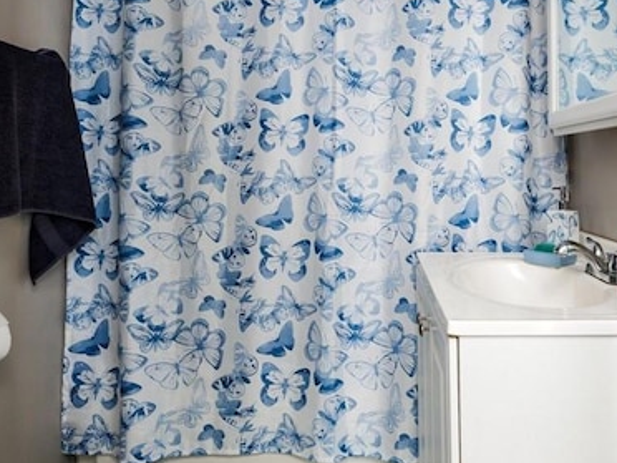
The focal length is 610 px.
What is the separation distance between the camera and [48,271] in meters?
1.76

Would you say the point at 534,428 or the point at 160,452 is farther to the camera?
the point at 160,452

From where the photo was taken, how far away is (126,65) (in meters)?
1.85

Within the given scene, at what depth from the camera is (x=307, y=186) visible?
191cm

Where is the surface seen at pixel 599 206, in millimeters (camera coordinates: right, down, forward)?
(795, -73, 1813)

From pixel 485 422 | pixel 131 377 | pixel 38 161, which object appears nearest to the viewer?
pixel 485 422

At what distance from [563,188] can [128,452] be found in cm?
156

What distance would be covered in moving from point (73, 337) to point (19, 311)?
0.34 meters

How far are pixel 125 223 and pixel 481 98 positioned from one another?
1.17 metres

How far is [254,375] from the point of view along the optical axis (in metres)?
1.93

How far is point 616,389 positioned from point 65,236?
1365mm

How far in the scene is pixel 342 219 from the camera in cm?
192

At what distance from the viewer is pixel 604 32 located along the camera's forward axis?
1.50 m

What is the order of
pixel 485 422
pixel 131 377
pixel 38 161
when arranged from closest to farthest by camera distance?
pixel 485 422, pixel 38 161, pixel 131 377

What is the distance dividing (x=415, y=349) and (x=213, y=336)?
0.62 meters

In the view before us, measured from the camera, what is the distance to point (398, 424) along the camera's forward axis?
1977 millimetres

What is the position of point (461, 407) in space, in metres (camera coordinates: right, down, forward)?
(0.25, 0.30, 1.10)

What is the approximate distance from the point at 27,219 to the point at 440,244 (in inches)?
48.4

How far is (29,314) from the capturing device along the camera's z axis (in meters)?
1.66

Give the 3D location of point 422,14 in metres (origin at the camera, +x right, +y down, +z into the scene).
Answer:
(0.35, -0.67, 1.92)

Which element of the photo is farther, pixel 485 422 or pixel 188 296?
pixel 188 296

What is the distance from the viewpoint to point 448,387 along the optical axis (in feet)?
3.68
